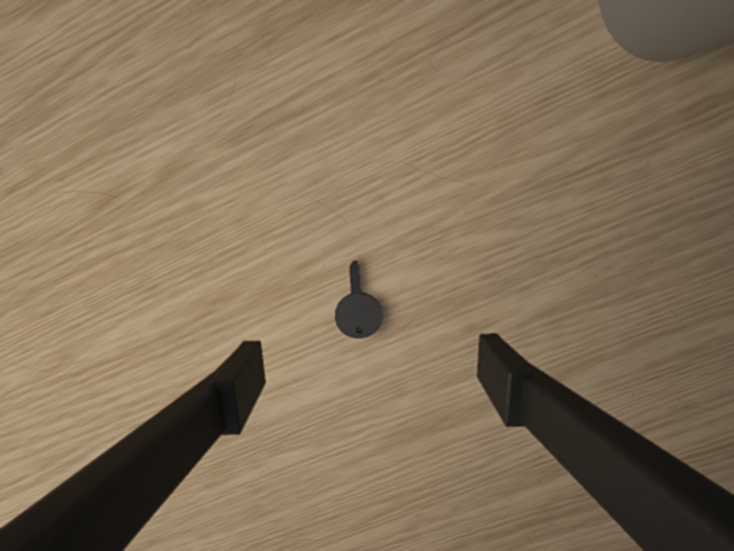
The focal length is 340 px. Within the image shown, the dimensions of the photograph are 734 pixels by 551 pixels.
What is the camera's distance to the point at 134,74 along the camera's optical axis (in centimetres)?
16.0

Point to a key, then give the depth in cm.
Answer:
(358, 309), 19.0 cm

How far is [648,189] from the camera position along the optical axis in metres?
0.176

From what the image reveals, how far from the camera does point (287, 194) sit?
0.577 ft

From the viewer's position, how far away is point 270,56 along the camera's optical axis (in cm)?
15.9

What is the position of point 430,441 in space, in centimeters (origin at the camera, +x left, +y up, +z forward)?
(-4.0, -10.5, 21.8)

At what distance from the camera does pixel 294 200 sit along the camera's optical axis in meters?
0.177

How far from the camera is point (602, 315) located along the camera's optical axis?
0.195 m

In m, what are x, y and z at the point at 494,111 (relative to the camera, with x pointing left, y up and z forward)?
(-0.062, 0.079, 0.165)

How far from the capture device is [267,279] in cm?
18.8

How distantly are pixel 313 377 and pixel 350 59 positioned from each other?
0.169 metres

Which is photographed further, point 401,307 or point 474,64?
point 401,307

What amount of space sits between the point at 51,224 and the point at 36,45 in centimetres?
8.3

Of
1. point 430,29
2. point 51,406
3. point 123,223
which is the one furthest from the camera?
point 51,406

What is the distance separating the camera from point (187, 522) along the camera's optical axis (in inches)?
9.30

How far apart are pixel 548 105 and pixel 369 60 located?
0.088 meters

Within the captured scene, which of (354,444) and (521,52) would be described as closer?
(521,52)

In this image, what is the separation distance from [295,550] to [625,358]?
0.832 ft
